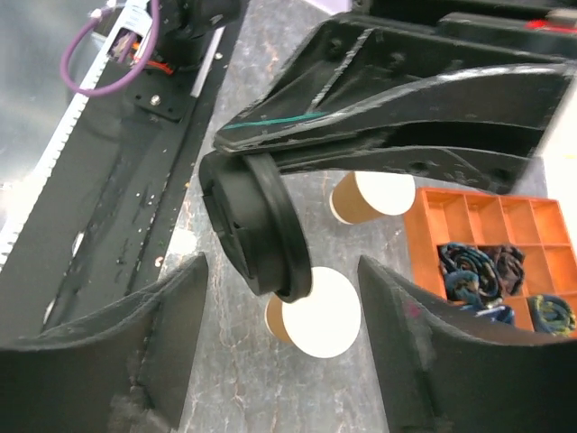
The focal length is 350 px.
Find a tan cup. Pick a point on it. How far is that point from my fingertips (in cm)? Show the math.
Where the fingertips would meet: at (282, 266), depth ≈ 14.9 cm
Tan cup: at (352, 207), depth ≈ 46.1 cm
Ahead = object depth − fingertip depth = 46.1 − 14.9 = 31.2 cm
Right of the fingertips ≈ 8.7 cm
Down from the fingertips ≈ -3.3 cm
Distance = √(ahead² + right² + down²) = √(31.2² + 8.7² + (-3.3)²) = 32.6 cm
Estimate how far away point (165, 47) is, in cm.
42.0
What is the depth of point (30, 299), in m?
0.333
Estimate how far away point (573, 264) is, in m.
0.632
